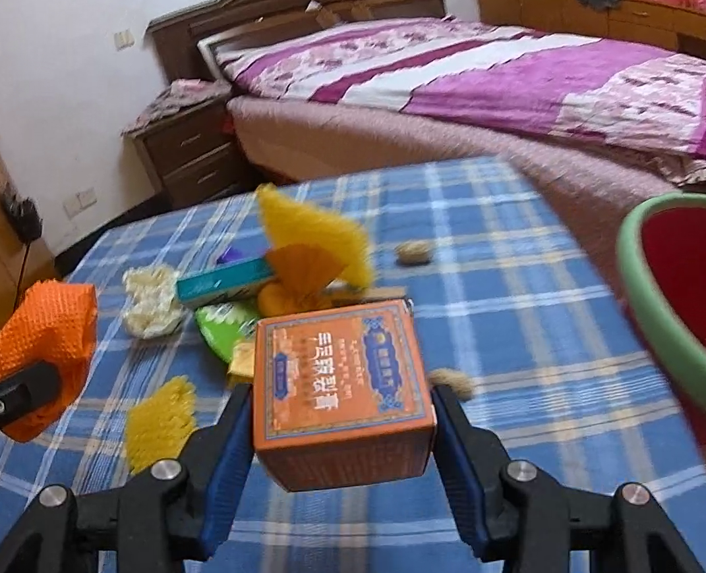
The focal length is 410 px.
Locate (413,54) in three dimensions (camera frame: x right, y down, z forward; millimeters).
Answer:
(270, -1015, 1547)

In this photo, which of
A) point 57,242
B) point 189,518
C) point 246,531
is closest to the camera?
point 189,518

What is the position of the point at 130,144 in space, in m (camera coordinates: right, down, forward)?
(-1.097, -0.709, 1.697)

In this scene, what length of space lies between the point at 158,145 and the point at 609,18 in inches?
116.28

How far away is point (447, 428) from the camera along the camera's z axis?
9.3 cm

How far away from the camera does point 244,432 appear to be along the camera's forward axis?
0.309 feet

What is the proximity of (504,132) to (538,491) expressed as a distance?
2.731 ft

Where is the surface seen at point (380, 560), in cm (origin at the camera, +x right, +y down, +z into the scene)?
(1.4, 12.6, 15.6)

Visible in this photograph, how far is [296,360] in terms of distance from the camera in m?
0.112

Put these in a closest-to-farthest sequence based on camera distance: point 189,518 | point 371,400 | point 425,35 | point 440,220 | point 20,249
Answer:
point 189,518 → point 371,400 → point 440,220 → point 20,249 → point 425,35

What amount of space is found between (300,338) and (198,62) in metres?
2.105

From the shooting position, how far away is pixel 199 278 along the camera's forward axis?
0.929ft

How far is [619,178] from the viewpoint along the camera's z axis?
0.568 meters

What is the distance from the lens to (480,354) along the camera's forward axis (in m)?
0.240

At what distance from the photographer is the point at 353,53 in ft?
5.519

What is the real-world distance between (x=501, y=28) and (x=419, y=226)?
93.22 inches

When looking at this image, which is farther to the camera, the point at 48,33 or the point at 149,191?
the point at 149,191

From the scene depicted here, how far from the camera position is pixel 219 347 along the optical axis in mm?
251

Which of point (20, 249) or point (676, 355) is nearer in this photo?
point (676, 355)

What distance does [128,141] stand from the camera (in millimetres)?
1682

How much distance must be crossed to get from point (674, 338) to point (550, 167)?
22.26 inches

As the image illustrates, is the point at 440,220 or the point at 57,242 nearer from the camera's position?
the point at 440,220

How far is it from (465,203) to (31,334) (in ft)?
1.209
